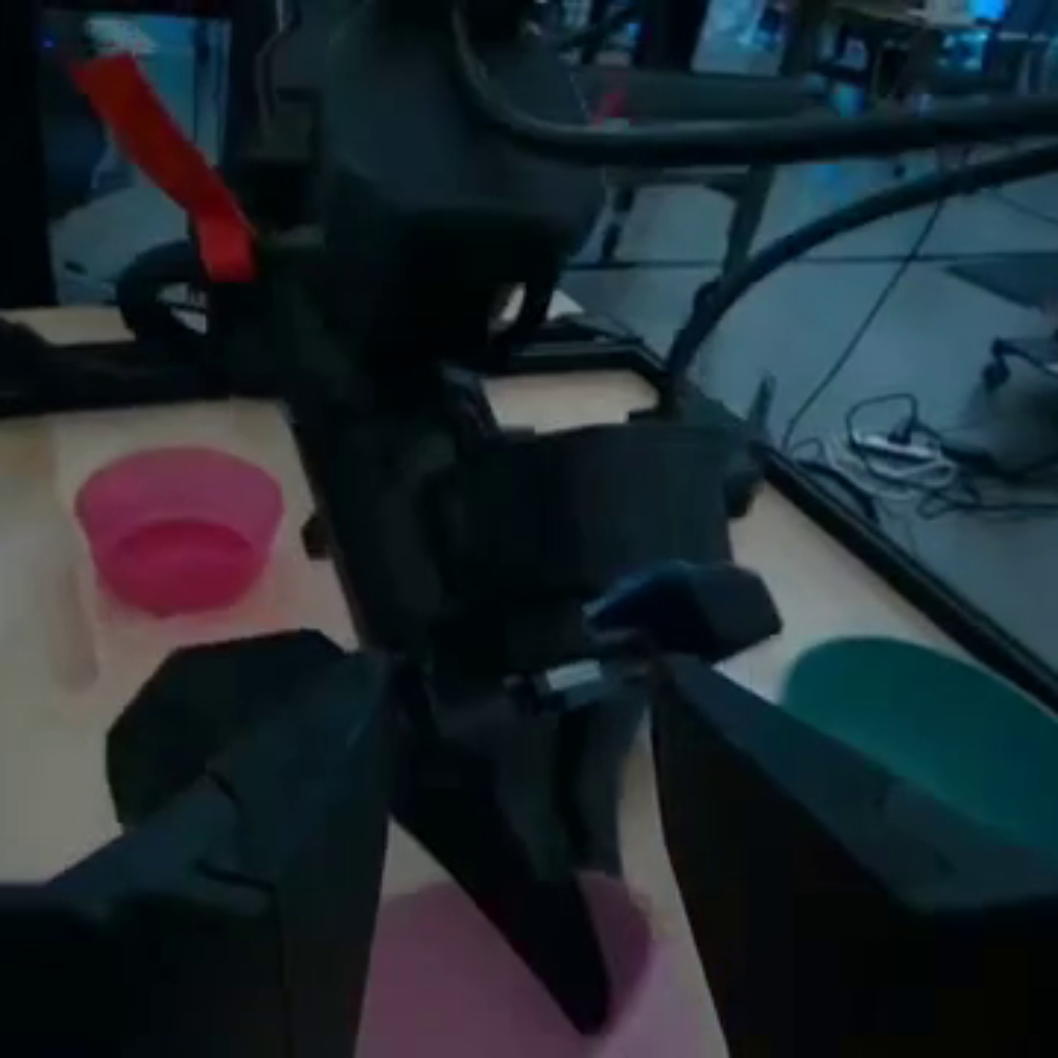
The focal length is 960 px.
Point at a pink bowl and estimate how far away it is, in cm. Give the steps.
Pixel: (177, 509)
Endpoints: (83, 531), (274, 531)
Apparent span = 274 − 83 = 191 px
Physical span ≈ 11.1 cm
Distance = focal length × physical span / apparent span = 960 × 11.1 / 191 = 55.8 cm
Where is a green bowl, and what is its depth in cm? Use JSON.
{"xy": [909, 703], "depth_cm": 50.2}
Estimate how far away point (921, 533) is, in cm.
230.8
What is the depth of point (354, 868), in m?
0.083
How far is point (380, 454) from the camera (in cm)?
24.6
